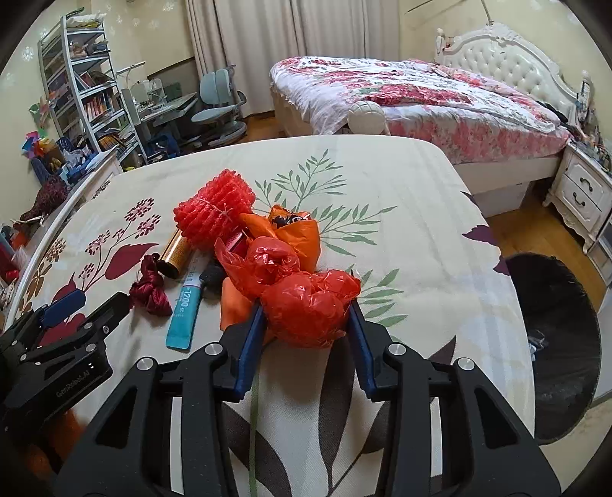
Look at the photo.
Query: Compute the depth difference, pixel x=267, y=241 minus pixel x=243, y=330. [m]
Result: ~0.038 m
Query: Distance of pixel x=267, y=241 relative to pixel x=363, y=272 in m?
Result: ~0.080 m
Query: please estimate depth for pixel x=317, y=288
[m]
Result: ~0.109 m
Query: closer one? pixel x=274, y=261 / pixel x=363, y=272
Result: pixel x=274, y=261
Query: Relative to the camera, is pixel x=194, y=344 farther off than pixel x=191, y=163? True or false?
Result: false
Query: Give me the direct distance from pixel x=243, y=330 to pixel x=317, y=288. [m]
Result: ~0.039 m
